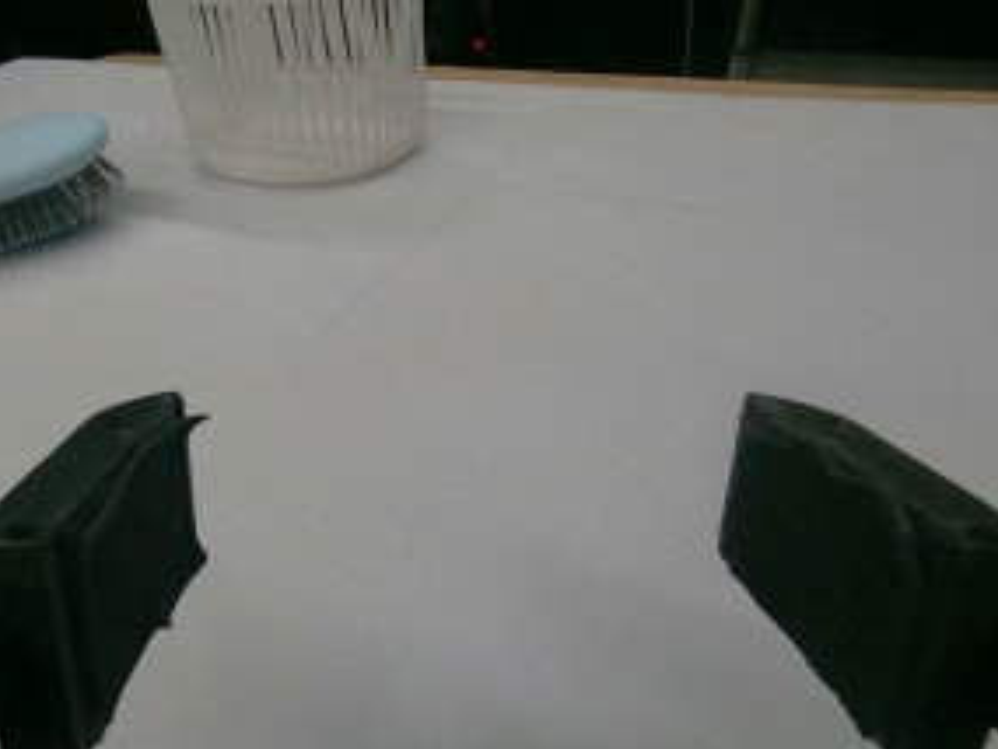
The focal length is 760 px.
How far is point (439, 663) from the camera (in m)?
0.16
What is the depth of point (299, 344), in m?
0.26
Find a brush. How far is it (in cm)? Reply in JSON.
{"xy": [5, 183], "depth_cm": 32.1}
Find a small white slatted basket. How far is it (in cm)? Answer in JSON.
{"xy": [299, 71], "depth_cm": 32.7}
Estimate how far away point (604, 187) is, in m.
0.33
